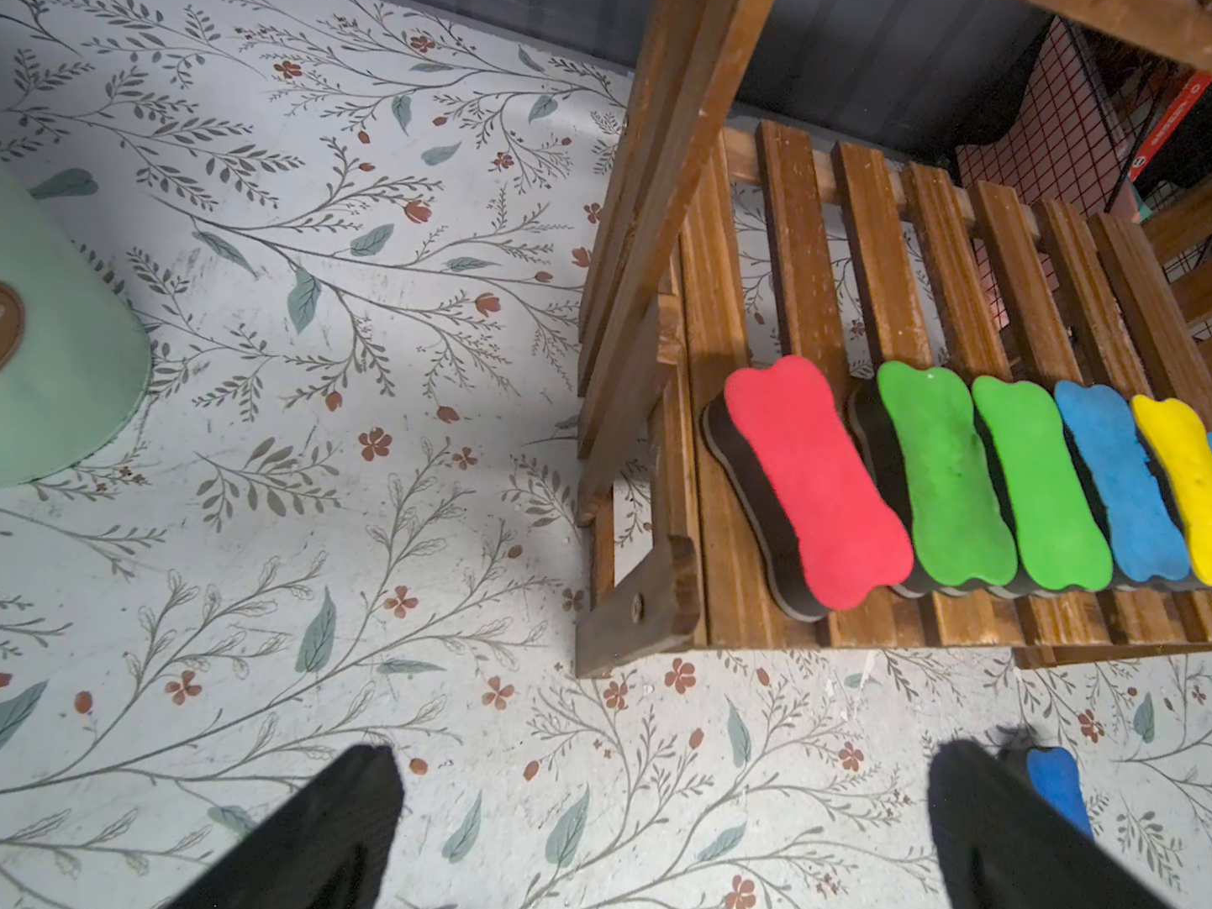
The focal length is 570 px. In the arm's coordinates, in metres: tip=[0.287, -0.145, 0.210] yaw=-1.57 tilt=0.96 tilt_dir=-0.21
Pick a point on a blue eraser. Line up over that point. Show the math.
Blue eraser: pixel (1146, 537)
Where the gripper would land: (535, 757)
Offset right in the image ≈ 0.178 m
Offset up in the image ≈ 0.062 m
Image right, in the arm's axes = (cos(yaw), sin(yaw)) = (cos(-1.57), sin(-1.57)) = (0.001, -1.000)
Image up, in the arm's axes = (-sin(yaw), cos(yaw)) = (1.000, 0.001)
Move = offset right · image right + offset up · image up = 0.178 · (0.001, -1.000) + 0.062 · (1.000, 0.001) = (0.062, -0.178) m
New position = tip + move = (0.287, -0.145) + (0.062, -0.178) = (0.349, -0.323) m
Length of the move = √(0.062² + (-0.178)²) = 0.188 m
Lined up already (within 0.02 m)? 0.188 ≥ 0.02, so no
